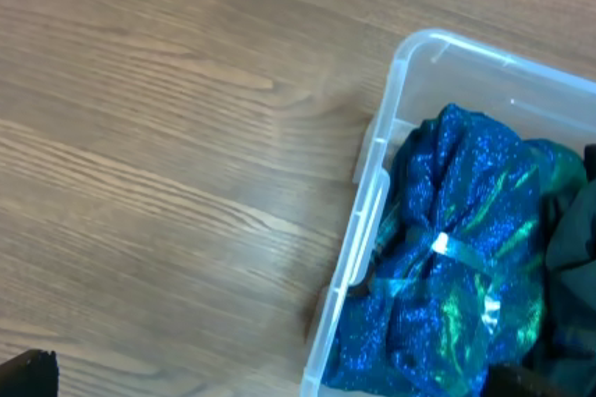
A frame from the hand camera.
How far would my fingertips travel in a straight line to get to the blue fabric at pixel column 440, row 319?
Approximately 24 cm.
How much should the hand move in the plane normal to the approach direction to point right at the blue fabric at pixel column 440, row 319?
Right 11 cm, down 12 cm.
